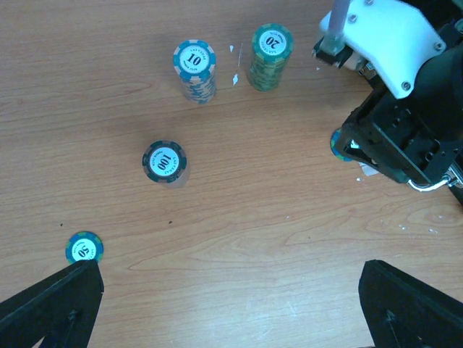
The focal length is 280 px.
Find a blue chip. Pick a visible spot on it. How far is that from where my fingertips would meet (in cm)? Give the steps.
Where the fingertips would meet: pixel (230, 277), depth ≈ 9.5 cm
Blue chip: pixel (84, 246), depth ≈ 30.3 cm
Forward = object depth - fingertip depth = 30.3 - 9.5 = 20.8 cm
Right of the fingertips ≈ -15.7 cm
Down from the fingertips ≈ 4.2 cm
Total distance = √(forward² + right² + down²) = √(20.8² + (-15.7)² + 4.2²) = 26.4 cm
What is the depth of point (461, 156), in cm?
29.6
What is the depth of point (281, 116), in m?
0.331
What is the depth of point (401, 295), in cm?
7.2
